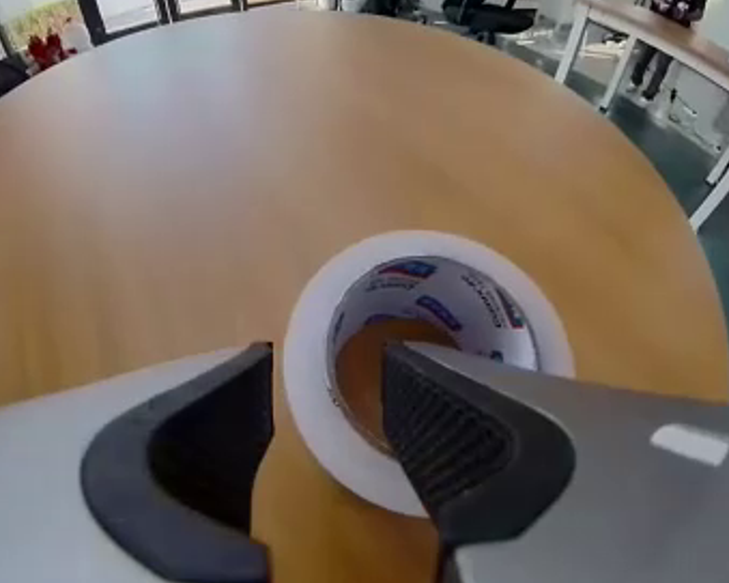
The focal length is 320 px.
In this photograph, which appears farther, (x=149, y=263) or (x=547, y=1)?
(x=547, y=1)

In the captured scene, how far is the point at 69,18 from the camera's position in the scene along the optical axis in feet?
4.924

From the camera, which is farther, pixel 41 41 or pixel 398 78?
pixel 41 41

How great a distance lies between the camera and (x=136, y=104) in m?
0.278

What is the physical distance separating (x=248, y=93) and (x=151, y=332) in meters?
0.279

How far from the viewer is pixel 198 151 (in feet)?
0.811

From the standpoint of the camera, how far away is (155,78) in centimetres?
30.9

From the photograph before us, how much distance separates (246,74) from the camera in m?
0.325

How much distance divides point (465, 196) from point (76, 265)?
299mm

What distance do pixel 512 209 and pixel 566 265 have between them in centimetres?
5.9

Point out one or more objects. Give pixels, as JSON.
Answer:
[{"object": "tape", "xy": [426, 252]}]

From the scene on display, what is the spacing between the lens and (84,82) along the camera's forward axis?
29.8cm

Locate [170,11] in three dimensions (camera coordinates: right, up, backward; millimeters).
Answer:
(-1882, 2613, -2016)

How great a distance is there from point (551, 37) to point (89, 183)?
500.8cm

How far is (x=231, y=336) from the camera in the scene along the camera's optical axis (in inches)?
7.00

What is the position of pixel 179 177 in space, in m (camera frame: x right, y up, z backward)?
(-0.153, 0.088, -0.230)

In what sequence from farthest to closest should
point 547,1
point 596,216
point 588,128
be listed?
point 547,1 > point 588,128 > point 596,216

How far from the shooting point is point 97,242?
0.192 meters
